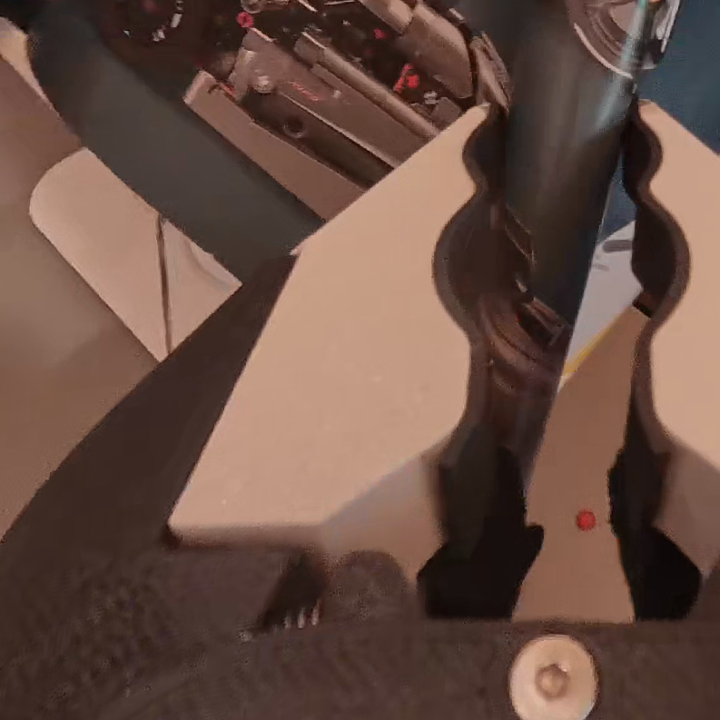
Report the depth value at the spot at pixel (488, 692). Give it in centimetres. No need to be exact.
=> 6 cm
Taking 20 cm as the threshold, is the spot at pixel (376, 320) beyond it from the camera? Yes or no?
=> no
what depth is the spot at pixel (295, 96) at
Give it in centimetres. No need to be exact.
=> 17 cm
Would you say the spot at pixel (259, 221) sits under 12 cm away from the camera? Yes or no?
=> no
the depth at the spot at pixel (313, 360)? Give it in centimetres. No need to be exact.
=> 8 cm
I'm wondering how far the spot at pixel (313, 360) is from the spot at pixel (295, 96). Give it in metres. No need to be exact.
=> 0.11 m
